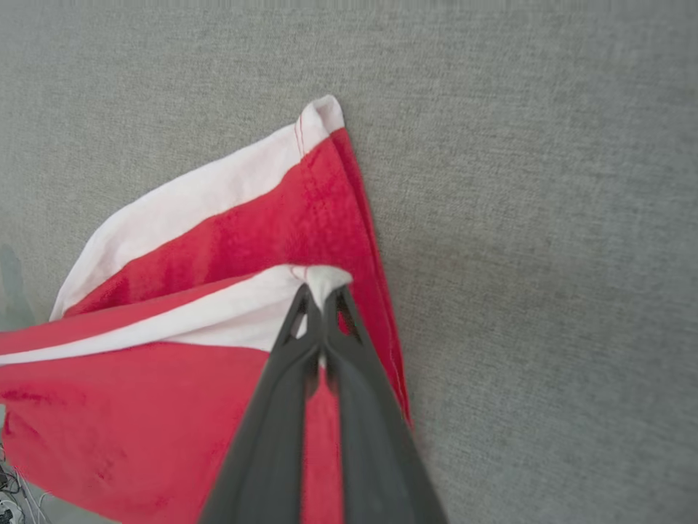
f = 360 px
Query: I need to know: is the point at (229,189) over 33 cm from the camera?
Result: No.
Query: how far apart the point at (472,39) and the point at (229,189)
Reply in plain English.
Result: Roughly 12.9 cm in a straight line.
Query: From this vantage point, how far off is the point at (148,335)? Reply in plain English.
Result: Depth: 18.3 cm.
